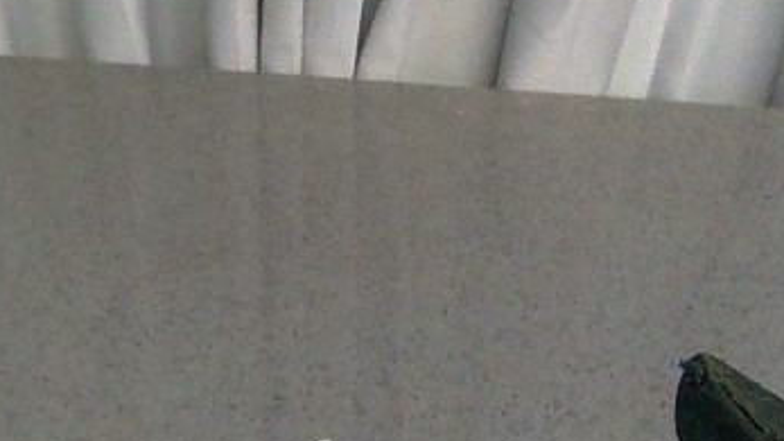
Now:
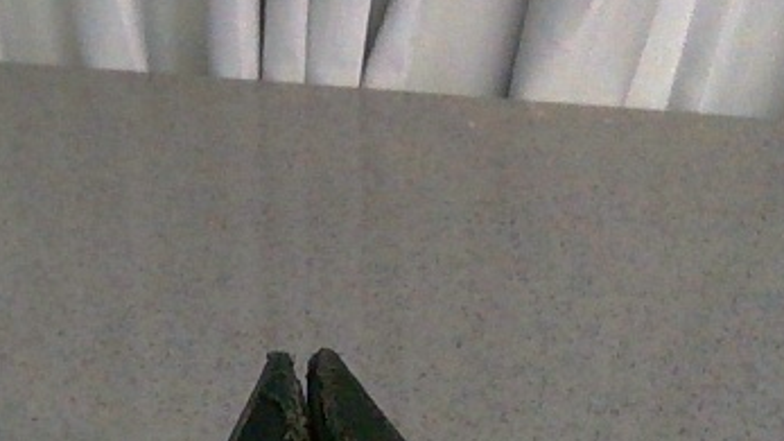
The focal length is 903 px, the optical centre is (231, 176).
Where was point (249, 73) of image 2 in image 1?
[248, 66]
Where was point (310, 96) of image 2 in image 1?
[306, 86]
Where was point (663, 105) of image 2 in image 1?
[643, 94]
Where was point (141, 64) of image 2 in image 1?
[144, 58]
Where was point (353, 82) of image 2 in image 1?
[347, 74]
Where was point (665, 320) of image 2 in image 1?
[640, 289]
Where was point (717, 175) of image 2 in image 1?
[693, 158]
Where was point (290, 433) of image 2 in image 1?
on the gripper
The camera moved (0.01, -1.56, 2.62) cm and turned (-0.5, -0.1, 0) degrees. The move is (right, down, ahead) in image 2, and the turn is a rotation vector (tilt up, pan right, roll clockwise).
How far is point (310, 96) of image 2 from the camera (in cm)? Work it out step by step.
In image 1: (306, 86)
Lens distortion: small
Without the rotation = (306, 86) rotated by (0.5, 0.1, 0) degrees = (308, 78)
Disparity in y = 78 − 96 = -18 px
Pixels from centre = 78 − 176 = -98 px
Depth = (focal length × move down − pixels from centre × move ahead) / disparity = (903 × (-1.56) − (-98) × 2.62) / (-18) = (-1408.68 − (-256.76)) / (-18) = -1151.92 / (-18) = 64.0 cm
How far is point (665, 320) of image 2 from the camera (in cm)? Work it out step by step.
In image 1: (640, 289)
Lens distortion: small
Without the rotation = (640, 289) rotated by (0.5, 0.1, 0) degrees = (641, 281)
Disparity in y = 281 − 320 = -39 px
Pixels from centre = 281 − 176 = 105 px
Depth = (focal length × move down − pixels from centre × move ahead) / disparity = (903 × (-1.56) − 105 × 2.62) / (-39) = (-1408.68 − 275.1) / (-39) = -1683.78 / (-39) = 43.2 cm
